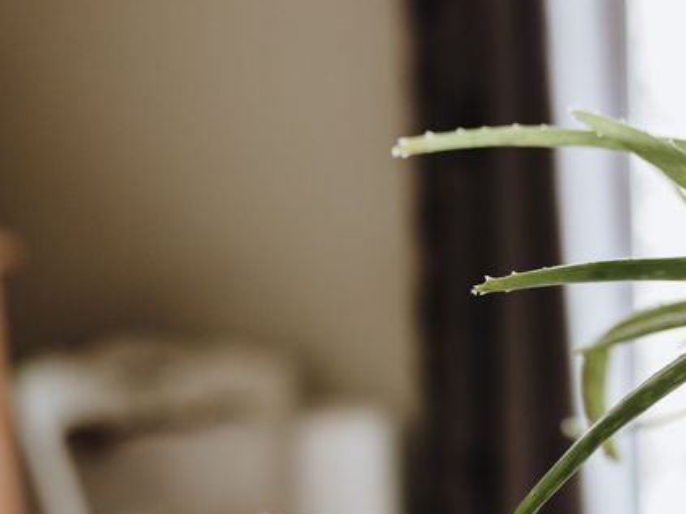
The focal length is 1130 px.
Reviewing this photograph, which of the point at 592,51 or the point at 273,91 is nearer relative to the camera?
the point at 592,51

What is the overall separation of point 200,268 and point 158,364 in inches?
12.4

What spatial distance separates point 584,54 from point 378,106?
1.28 feet

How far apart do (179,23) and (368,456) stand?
0.94 meters

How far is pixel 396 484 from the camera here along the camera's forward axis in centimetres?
185

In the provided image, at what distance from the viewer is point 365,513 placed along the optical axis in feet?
5.82

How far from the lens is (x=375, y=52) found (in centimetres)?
194

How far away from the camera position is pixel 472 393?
1.76 meters

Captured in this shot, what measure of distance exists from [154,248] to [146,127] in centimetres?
25

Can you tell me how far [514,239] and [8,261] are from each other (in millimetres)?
753

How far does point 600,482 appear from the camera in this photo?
1698 millimetres

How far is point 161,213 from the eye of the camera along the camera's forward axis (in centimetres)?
225

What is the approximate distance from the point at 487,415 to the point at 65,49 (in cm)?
123

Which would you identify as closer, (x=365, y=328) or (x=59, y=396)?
(x=59, y=396)

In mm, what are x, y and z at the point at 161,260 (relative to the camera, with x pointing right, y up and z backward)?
(-364, -7, -2249)

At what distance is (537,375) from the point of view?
1688 mm

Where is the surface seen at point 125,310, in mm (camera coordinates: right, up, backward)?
(-445, -110, -2298)

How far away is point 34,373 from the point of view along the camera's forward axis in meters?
1.62

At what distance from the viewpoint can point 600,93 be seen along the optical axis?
1.71 meters

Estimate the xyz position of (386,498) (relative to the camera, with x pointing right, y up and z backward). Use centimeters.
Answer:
(7, -39, -181)
